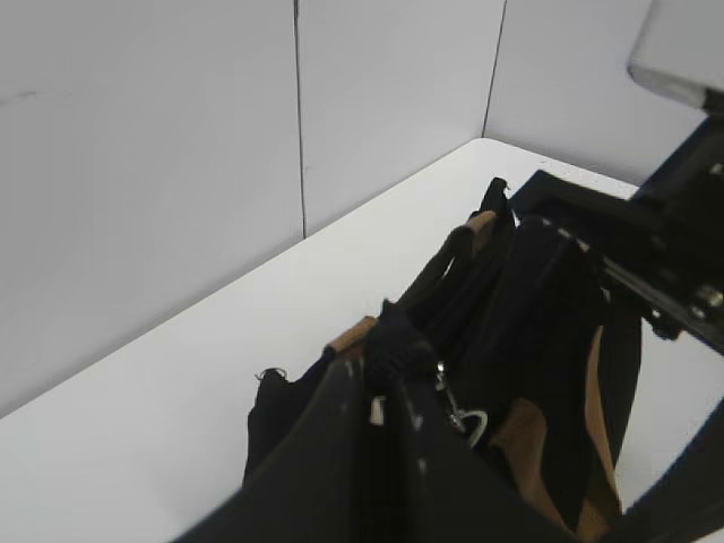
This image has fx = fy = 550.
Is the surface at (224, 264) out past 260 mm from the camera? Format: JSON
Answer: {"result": true}
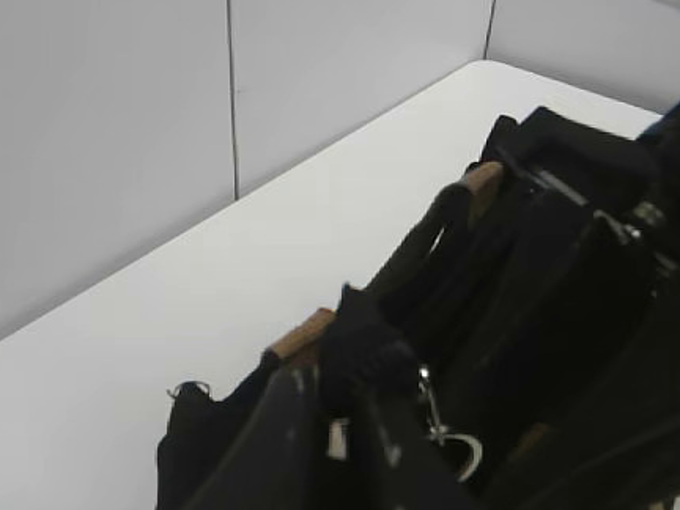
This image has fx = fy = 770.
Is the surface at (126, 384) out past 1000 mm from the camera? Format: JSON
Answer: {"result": false}
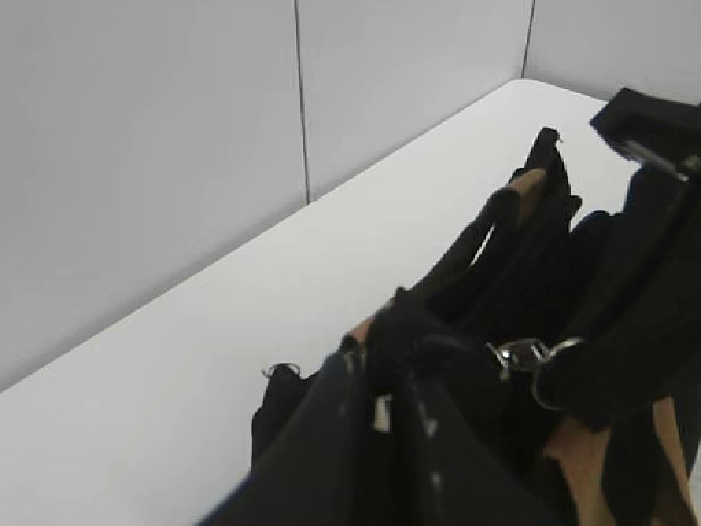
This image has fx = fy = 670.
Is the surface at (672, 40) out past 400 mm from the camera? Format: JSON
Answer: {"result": true}
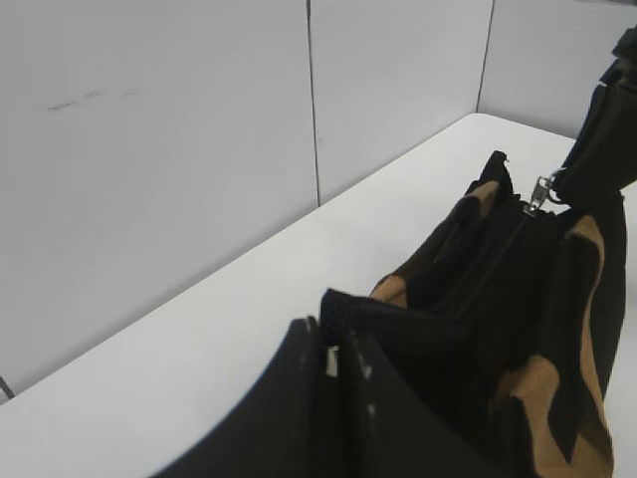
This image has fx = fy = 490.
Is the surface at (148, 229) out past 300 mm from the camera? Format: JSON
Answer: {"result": true}
